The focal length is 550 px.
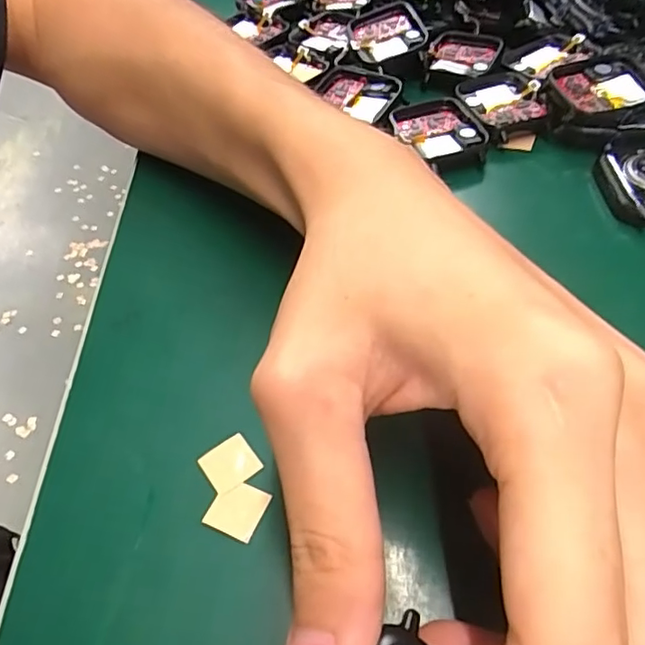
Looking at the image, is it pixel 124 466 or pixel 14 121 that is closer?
pixel 124 466

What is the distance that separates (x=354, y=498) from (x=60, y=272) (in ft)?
4.369

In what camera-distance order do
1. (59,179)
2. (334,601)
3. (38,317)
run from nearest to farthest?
(334,601), (38,317), (59,179)

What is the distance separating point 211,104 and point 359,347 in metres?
0.125

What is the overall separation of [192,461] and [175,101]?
0.140 metres

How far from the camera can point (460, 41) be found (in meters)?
0.302

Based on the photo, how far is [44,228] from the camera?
4.486 feet

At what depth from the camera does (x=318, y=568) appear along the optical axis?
4.34 inches

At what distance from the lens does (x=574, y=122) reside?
24.5 cm

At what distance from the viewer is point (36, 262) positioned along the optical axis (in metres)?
1.303

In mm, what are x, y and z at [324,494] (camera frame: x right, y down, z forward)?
(0, 36, 113)

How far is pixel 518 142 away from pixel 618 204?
0.183ft

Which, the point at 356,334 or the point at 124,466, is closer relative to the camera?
the point at 356,334

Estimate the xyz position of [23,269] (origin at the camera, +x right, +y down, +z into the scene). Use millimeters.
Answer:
(-701, -123, 1292)

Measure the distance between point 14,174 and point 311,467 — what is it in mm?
1696

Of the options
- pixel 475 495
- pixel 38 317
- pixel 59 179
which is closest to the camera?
pixel 475 495

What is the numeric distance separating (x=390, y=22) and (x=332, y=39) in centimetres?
3.5

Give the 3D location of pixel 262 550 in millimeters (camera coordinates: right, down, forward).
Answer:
(-17, 64, 153)

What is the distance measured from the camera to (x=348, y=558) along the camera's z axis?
109 millimetres

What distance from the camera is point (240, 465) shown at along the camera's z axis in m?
0.168

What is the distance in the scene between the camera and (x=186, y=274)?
0.225m

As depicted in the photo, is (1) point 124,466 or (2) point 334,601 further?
(1) point 124,466

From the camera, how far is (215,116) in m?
0.201
